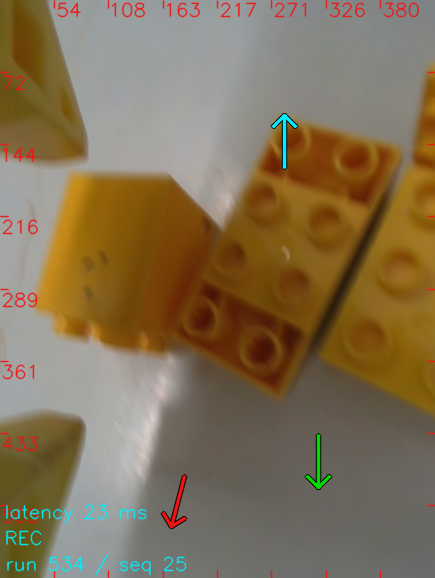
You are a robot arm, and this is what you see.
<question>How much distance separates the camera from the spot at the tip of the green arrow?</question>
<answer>10 centimetres</answer>
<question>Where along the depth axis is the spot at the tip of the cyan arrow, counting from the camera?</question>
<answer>12 centimetres</answer>
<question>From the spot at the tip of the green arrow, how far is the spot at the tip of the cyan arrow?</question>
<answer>11 centimetres</answer>
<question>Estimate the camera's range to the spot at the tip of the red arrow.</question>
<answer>11 centimetres</answer>
